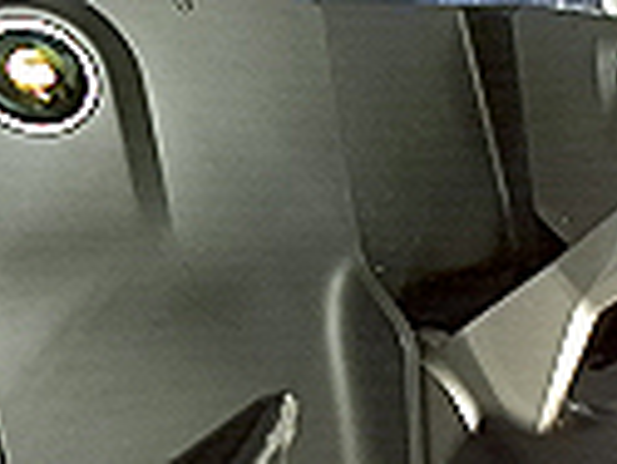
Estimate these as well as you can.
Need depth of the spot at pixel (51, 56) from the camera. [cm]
22.2 centimetres.
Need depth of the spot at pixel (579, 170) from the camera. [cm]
43.0 centimetres.
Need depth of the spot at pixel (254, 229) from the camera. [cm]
28.6 centimetres.
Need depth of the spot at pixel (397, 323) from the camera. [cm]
29.1 centimetres.
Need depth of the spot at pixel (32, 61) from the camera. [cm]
21.9 centimetres.
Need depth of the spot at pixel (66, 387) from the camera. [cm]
24.3 centimetres.
